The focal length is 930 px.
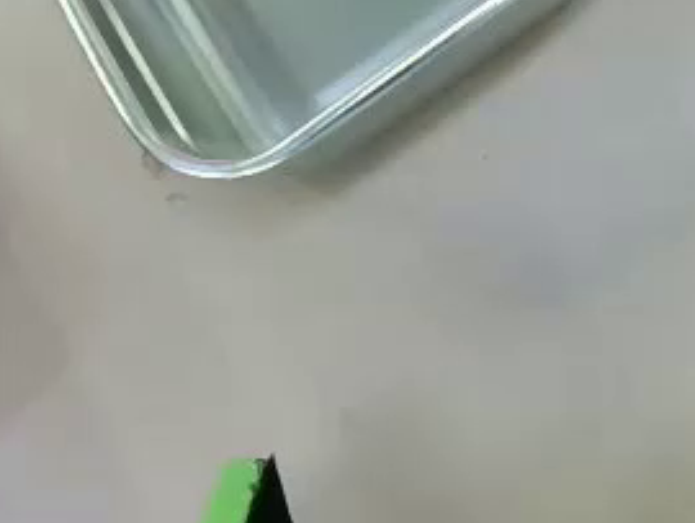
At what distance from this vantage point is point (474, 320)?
23.9 centimetres

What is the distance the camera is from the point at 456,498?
239mm

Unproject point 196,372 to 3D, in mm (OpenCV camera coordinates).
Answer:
(-43, 31, 263)

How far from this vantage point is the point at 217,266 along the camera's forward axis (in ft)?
0.858

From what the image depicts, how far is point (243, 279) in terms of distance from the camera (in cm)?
25.9

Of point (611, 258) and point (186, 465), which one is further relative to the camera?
point (186, 465)

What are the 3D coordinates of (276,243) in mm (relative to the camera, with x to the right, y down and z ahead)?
(-20, -5, 256)

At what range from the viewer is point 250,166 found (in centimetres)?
20.0

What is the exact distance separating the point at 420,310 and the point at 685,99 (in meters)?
0.088

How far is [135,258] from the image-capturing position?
27.0cm

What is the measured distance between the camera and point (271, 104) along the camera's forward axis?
25.4 centimetres

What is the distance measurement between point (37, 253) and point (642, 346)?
0.181m

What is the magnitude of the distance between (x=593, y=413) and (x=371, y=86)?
3.90 inches

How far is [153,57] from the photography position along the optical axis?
0.236 m

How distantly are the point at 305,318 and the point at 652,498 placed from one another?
0.103m

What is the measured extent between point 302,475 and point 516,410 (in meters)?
0.062

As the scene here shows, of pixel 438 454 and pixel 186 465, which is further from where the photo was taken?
pixel 186 465

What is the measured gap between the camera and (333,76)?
25.0 cm

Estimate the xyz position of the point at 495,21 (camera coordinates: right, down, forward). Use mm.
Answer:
(33, -54, 203)

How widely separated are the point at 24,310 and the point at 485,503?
151 millimetres
